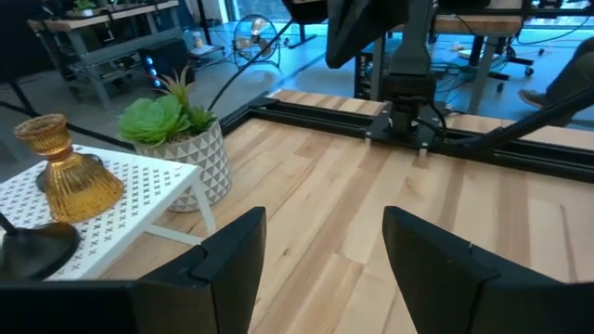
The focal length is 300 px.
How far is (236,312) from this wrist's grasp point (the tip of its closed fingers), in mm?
47

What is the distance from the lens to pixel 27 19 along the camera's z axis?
313.2 cm

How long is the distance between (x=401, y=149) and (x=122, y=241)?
1.627 feet

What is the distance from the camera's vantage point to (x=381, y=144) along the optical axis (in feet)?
2.018

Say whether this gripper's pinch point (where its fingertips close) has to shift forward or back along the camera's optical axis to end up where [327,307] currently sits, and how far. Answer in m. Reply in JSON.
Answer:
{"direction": "forward", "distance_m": 0.236}

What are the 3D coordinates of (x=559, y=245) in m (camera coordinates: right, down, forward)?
(0.335, 0.097, 0.382)

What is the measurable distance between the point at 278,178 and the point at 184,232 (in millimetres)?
185

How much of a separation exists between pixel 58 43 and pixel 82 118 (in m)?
0.844

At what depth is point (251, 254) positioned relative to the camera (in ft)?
0.276

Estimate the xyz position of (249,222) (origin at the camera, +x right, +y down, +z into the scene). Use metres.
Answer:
(-0.015, 0.016, 0.090)

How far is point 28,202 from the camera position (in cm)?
32.5

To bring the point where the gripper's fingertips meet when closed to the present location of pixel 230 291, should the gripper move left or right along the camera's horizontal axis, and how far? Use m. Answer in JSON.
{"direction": "left", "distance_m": 0.026}

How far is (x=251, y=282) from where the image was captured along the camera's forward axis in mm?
86

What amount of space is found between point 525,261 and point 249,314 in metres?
0.417

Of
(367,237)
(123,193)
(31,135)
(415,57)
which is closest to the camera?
(31,135)

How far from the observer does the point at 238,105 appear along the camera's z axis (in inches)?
114.85

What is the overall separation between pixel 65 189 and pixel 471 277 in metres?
0.343

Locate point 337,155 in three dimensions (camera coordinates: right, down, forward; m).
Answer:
(0.076, -0.028, 0.598)

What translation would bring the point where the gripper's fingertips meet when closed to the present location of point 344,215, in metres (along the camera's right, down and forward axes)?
(0.060, 0.052, 0.352)

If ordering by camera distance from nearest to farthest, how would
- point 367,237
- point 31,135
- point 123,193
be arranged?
point 31,135, point 123,193, point 367,237

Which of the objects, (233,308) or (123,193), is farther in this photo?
(123,193)

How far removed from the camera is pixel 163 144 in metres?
0.421

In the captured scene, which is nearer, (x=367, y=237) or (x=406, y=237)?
(x=406, y=237)

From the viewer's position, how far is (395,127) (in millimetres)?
593

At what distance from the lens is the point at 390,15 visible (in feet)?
0.907

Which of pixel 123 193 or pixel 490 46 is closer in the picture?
pixel 123 193

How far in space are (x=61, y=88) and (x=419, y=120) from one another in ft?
15.104
